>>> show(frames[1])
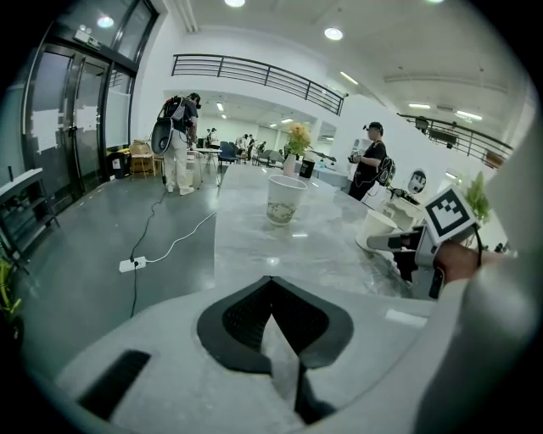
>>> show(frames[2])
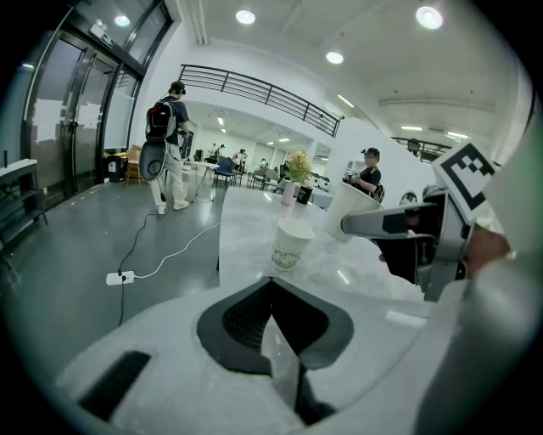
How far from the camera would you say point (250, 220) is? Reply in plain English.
That's 414 millimetres.

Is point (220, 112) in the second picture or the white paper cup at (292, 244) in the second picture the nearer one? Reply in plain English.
The white paper cup at (292, 244) in the second picture.

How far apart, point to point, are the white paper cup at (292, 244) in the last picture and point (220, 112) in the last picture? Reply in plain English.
I'd say 5186 millimetres.

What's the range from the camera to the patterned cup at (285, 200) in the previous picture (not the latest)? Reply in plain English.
Estimated at 228 millimetres.

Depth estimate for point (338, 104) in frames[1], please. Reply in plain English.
Roughly 3940 millimetres from the viewpoint.

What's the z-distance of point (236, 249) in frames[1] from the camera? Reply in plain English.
It's roughly 182 millimetres from the lens.

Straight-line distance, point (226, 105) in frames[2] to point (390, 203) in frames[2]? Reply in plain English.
I'd say 5473 millimetres.

